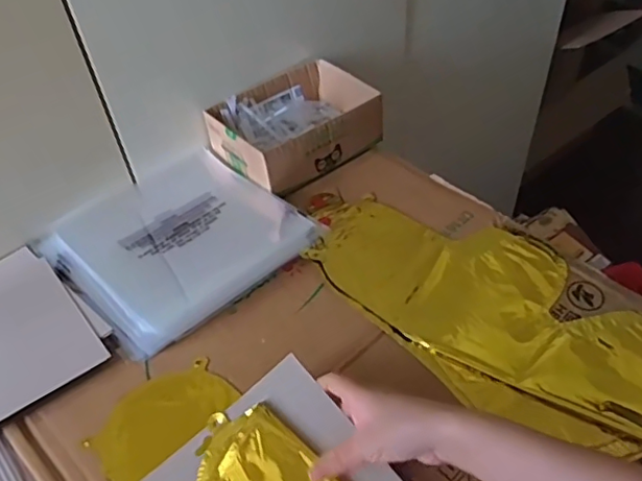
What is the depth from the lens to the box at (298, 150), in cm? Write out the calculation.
Edge pixels: (225, 164), (376, 89)
Actual size parallel to the image plane: about 21.1 cm
Size in the image = sqrt((376 - 225)^2 + (164 - 89)^2) = 169 px
Focal length: about 600 px
Depth = focal length * actual size / size in the image = 600 * 21.1 / 169 = 74.9 cm
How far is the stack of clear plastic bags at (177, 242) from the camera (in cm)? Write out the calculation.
Edge pixels: (94, 310), (266, 190)
Actual size parallel to the image plane: about 22.8 cm
Size in the image = sqrt((266 - 94)^2 + (310 - 190)^2) = 210 px
Depth = focal length * actual size / size in the image = 600 * 22.8 / 210 = 65.1 cm
